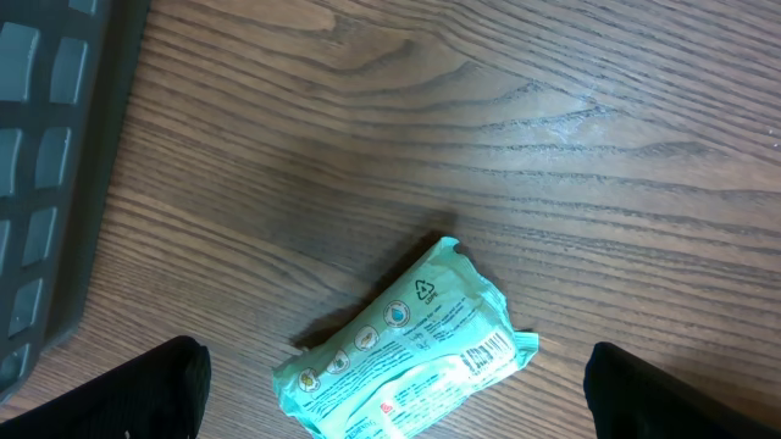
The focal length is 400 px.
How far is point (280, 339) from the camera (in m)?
0.230
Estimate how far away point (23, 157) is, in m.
0.150
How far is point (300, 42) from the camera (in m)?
0.195
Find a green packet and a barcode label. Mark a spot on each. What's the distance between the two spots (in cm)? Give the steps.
Green packet: at (430, 345), depth ≈ 19.3 cm
Barcode label: at (489, 355), depth ≈ 19.7 cm
Difference in the image plane ≈ 3.1 cm
Depth difference = 19.7 − 19.3 = 0.4 cm
Total distance = √(difference in the image plane² + depth difference²) = √(3.1² + 0.4²) = 3.1 cm
